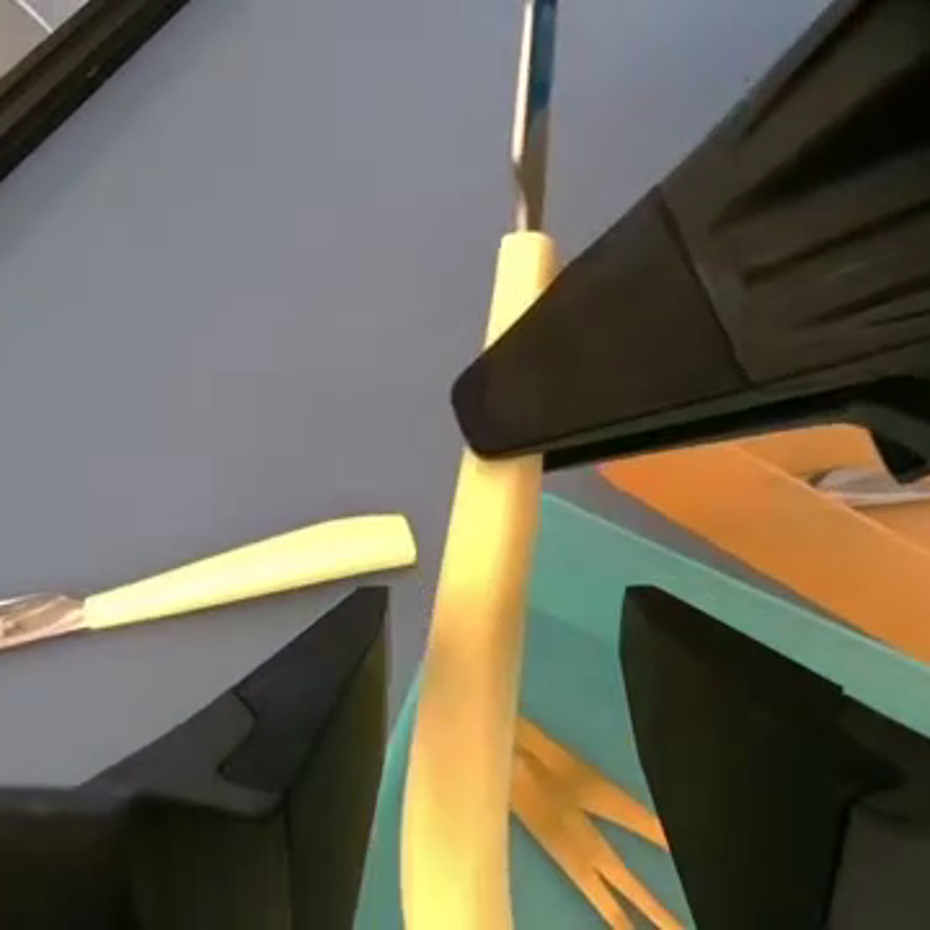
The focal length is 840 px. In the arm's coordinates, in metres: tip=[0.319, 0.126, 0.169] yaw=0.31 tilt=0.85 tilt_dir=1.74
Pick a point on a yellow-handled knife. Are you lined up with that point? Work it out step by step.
Yellow-handled knife: at (471, 595)
Spot straight below the gripper: (492, 635)
Offset right in the image ≈ -0.002 m
Offset up in the image ≈ 0.006 m
Image right, in the arm's axes = (cos(yaw), sin(yaw)) = (cos(0.31), sin(0.31)) = (0.952, 0.305)
Image up, in the arm's axes = (-sin(yaw), cos(yaw)) = (-0.305, 0.952)
Move = offset right * image right + offset up * image up = -0.002 * (0.952, 0.305) + 0.006 * (-0.305, 0.952) = (-0.004, 0.005) m
Target = tip + move = (0.319, 0.126) + (-0.004, 0.005) = (0.315, 0.131) m
Length of the move = sqrt((-0.004)^2 + 0.005^2) = 0.006 m
Lined up (within 0.02 m)? 0.006 < 0.02, so yes
